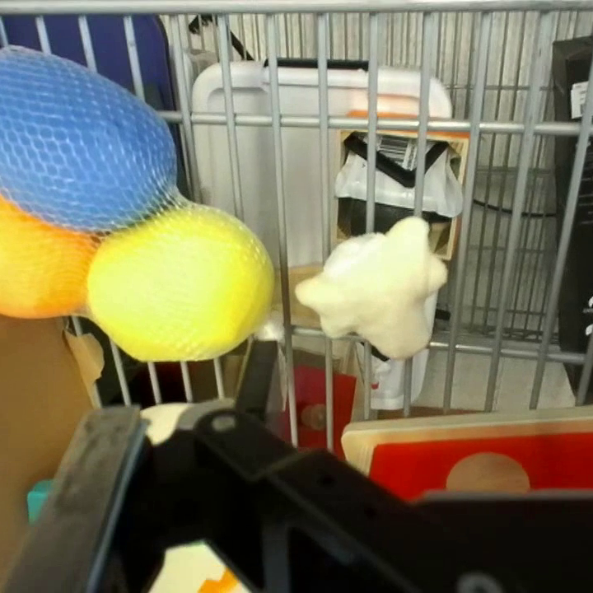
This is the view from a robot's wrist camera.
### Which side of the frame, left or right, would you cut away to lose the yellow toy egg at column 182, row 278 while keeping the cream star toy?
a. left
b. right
a

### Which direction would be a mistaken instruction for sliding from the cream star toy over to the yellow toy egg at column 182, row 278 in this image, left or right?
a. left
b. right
b

